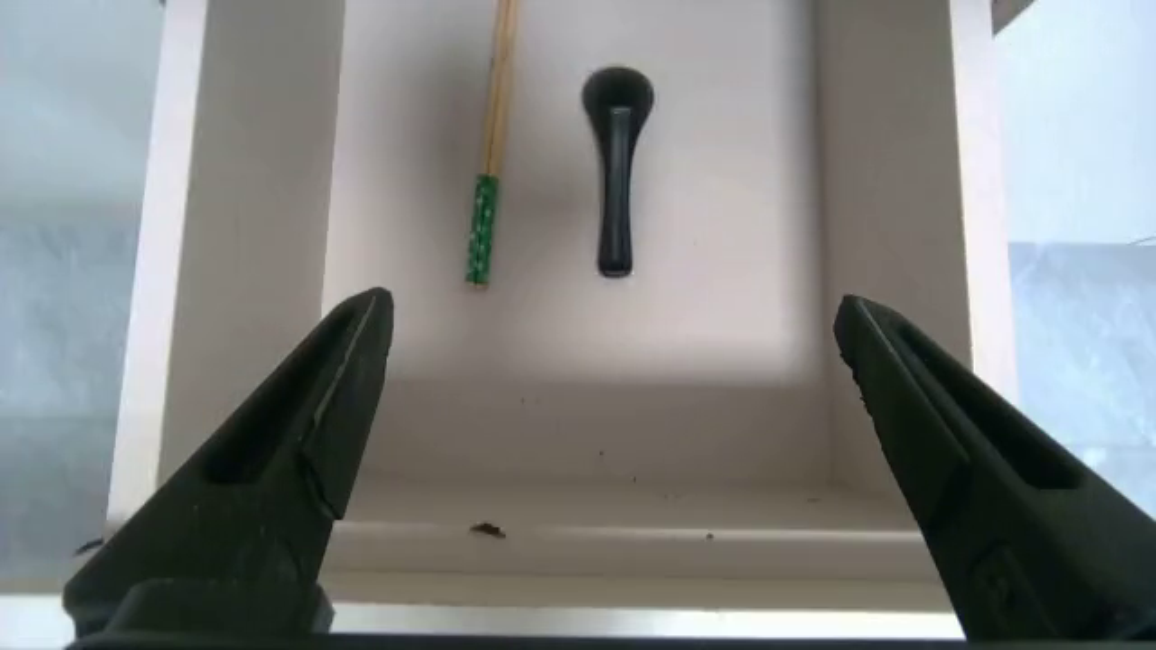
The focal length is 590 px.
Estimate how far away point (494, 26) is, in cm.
41.8
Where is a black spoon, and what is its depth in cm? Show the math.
Location: (616, 91)
Edge pixels: (617, 67), (617, 277)
Apparent size = 277 - 67 = 210 px
Real size ≈ 13.4 cm
Depth = focal length · real size / apparent size = 590 · 13.4 / 210 = 37.6 cm
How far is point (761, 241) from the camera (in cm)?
39.7
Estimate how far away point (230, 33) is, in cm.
27.8
